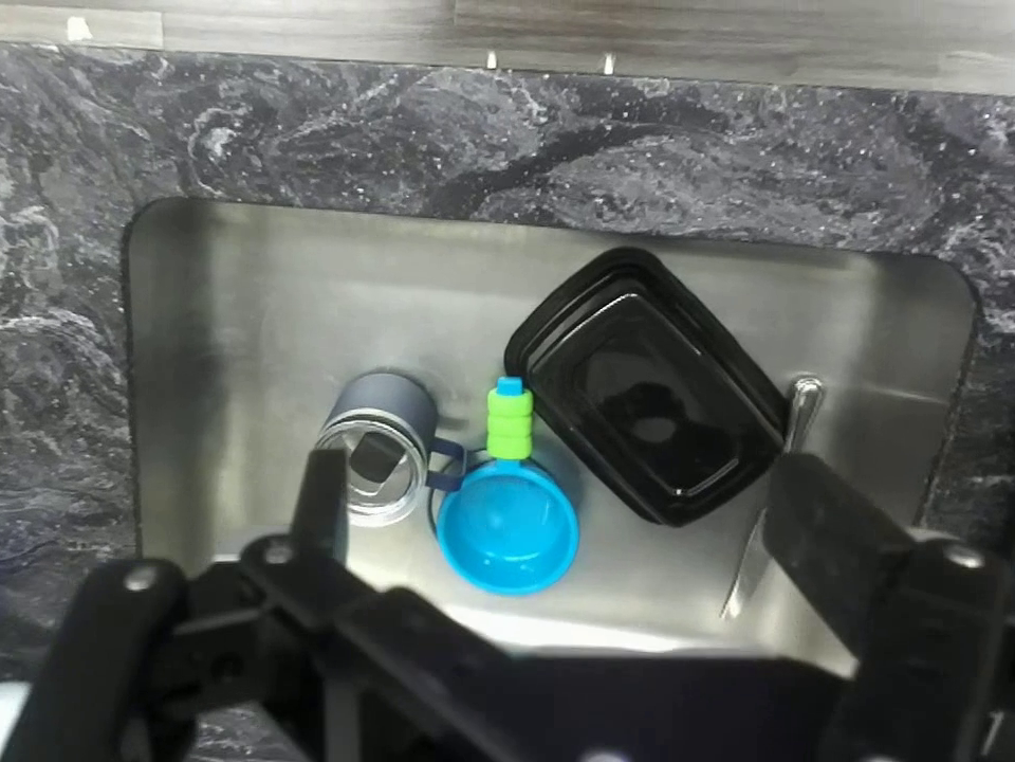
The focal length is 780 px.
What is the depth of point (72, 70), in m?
0.493
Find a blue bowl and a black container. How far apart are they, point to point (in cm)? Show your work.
Blue bowl: at (505, 520), depth ≈ 69.0 cm
Black container: at (660, 403), depth ≈ 58.9 cm
Offset in the image plane ≈ 15.0 cm
Depth offset = 69.0 − 58.9 = 10.1 cm
Straight-line distance = √(offset in the image plane² + depth offset²) = √(15.0² + 10.1²) = 18.1 cm
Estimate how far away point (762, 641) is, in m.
0.707
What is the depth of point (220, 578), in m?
0.117
